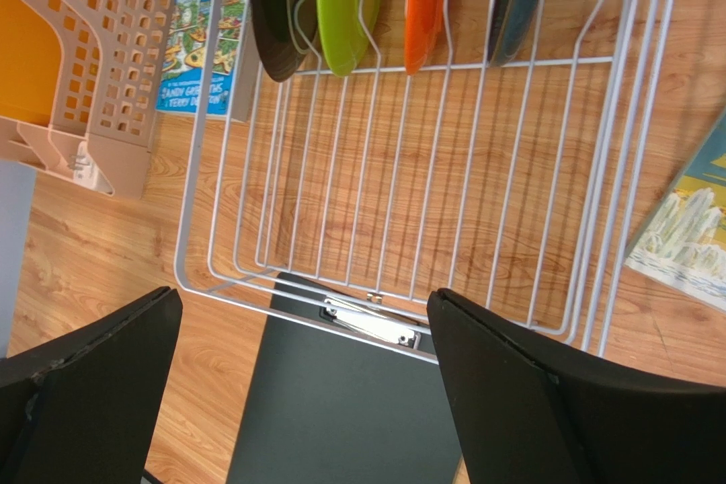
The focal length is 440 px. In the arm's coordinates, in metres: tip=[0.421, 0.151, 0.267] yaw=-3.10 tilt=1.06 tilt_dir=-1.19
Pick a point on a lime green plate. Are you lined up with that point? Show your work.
Lime green plate: at (343, 35)
Going straight down, the gripper lands at: (457, 281)
Offset right in the picture ≈ -0.056 m
Offset up in the picture ≈ 0.184 m
Picture right, in the arm's axes = (cos(yaw), sin(yaw)) = (cos(-3.10), sin(-3.10)) = (-0.999, -0.042)
Picture up, in the arm's axes = (-sin(yaw), cos(yaw)) = (0.042, -0.999)
Move = offset right × picture right + offset up × picture up = -0.056 × (-0.999, -0.042) + 0.184 × (0.042, -0.999) = (0.064, -0.181) m
Target = tip + move = (0.421, 0.151) + (0.064, -0.181) = (0.485, -0.030) m
Distance to move = √(0.064² + (-0.181)²) = 0.192 m
Lined up (within 0.02 m)? 0.192 ≥ 0.02, so no
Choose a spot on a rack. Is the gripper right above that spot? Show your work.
Rack: at (417, 183)
Going straight down, the gripper lands at: (457, 281)
Offset right in the picture ≈ -0.030 m
Offset up in the picture ≈ 0.085 m
Picture right, in the arm's axes = (cos(yaw), sin(yaw)) = (cos(-3.10), sin(-3.10)) = (-0.999, -0.042)
Picture up, in the arm's axes = (-sin(yaw), cos(yaw)) = (0.042, -0.999)
Move = offset right × picture right + offset up × picture up = -0.030 × (-0.999, -0.042) + 0.085 × (0.042, -0.999) = (0.034, -0.084) m
Target = tip + move = (0.421, 0.151) + (0.034, -0.084) = (0.455, 0.067) m
Distance to move = √(0.034² + (-0.084)²) = 0.091 m
Lined up (within 0.02 m)? 0.091 ≥ 0.02, so no
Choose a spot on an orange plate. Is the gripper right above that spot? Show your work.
Orange plate: at (423, 24)
Going straight down, the gripper lands at: (457, 281)
Offset right in the picture ≈ 0.006 m (measured in the arm's xy plane; from this camera angle, the point appears left of the landing spot)
Offset up in the picture ≈ 0.171 m
Picture right, in the arm's axes = (cos(yaw), sin(yaw)) = (cos(-3.10), sin(-3.10)) = (-0.999, -0.042)
Picture up, in the arm's axes = (-sin(yaw), cos(yaw)) = (0.042, -0.999)
Move = offset right × picture right + offset up × picture up = 0.006 × (-0.999, -0.042) + 0.171 × (0.042, -0.999) = (0.001, -0.171) m
Target = tip + move = (0.421, 0.151) + (0.001, -0.171) = (0.422, -0.020) m
Distance to move = √(0.001² + (-0.171)²) = 0.171 m
Lined up (within 0.02 m)? 0.171 ≥ 0.02, so no
